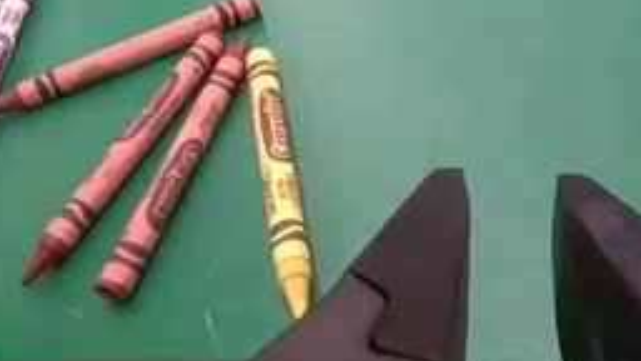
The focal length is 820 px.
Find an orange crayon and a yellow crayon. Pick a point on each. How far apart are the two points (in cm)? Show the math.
Orange crayon: pixel (76, 219), depth ≈ 22.3 cm
Yellow crayon: pixel (276, 156), depth ≈ 23.0 cm
Gap across the image ≈ 5.6 cm
Depth gap = 23.0 - 22.3 = 0.7 cm
Total distance = sqrt(gap across the image^2 + depth gap^2) = sqrt(5.6^2 + 0.7^2) = 5.6 cm
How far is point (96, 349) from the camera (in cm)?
20.2
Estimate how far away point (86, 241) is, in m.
0.225
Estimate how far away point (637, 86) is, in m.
0.240
